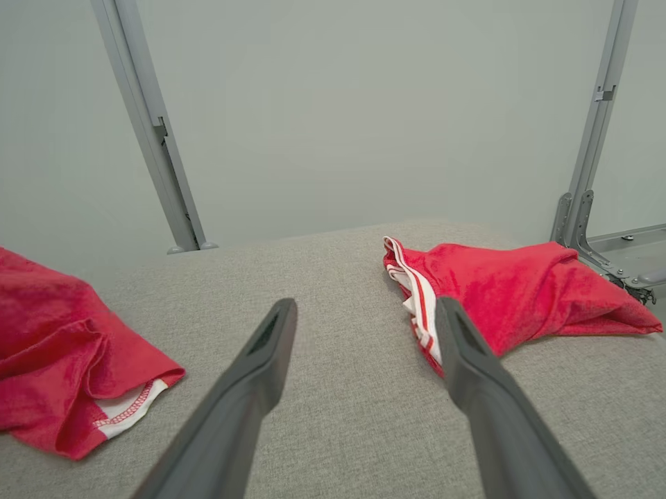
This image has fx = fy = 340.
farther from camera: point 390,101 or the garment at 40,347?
point 390,101
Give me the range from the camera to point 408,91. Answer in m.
0.691
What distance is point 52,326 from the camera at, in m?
0.246
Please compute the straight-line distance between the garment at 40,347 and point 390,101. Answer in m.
0.667
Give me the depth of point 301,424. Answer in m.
0.202
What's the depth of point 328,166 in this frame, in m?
0.739
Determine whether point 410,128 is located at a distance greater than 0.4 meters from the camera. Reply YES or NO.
YES
